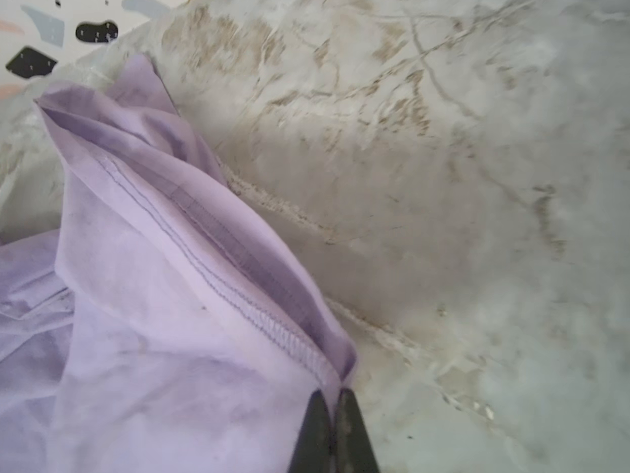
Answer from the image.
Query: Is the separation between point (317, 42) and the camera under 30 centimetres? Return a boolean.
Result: true
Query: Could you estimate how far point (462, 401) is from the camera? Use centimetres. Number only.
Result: 16.5
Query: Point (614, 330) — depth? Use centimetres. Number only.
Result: 14.7
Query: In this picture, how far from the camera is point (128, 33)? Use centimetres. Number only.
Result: 34.4
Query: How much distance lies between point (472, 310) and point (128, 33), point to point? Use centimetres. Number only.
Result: 39.2
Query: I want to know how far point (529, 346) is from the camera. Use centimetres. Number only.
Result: 15.8
